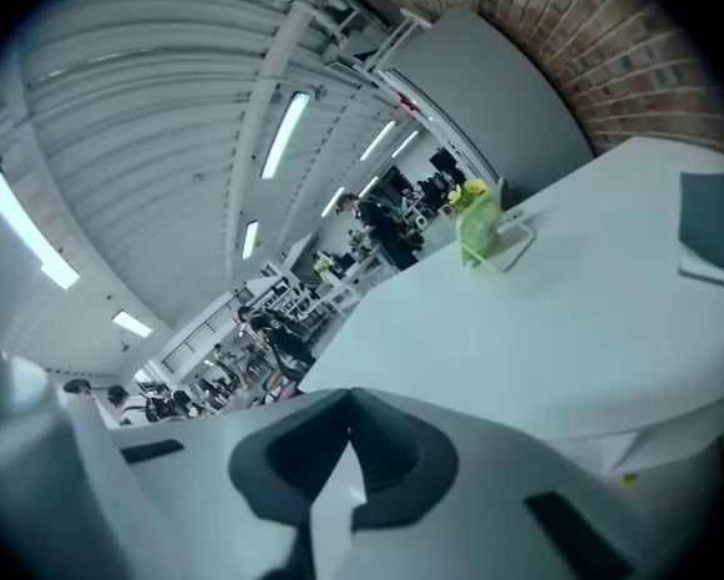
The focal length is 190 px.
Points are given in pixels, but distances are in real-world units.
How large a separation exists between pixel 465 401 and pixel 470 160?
0.997 metres

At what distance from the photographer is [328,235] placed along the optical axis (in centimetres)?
457.7

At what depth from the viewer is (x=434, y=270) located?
60.4cm

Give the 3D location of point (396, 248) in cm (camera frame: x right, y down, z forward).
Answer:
(43.0, -50.4, 227.3)

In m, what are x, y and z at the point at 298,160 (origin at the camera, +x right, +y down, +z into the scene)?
(-1.150, -2.415, 2.991)

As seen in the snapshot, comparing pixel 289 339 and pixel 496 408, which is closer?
pixel 496 408

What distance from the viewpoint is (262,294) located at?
12.507 ft

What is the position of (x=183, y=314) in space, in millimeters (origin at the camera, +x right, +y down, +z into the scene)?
(-3949, 540, 3175)

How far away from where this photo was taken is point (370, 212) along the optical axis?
218.8 cm

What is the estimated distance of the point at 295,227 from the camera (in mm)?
4378

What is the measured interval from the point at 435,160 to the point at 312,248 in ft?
12.826

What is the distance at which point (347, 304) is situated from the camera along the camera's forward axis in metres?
2.245

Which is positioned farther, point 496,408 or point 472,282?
point 472,282

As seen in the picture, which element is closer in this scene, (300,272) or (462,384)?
(462,384)

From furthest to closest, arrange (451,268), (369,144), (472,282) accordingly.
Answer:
1. (369,144)
2. (451,268)
3. (472,282)

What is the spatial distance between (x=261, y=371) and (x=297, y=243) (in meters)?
3.140

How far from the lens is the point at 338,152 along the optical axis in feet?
12.012

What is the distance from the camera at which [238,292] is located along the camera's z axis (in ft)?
12.630

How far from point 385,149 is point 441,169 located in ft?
4.979

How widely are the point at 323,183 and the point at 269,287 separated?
9.380 feet

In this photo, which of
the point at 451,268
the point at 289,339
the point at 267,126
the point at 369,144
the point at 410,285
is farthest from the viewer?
the point at 369,144

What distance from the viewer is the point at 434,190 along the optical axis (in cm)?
463.9

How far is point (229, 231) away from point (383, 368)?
3716 millimetres
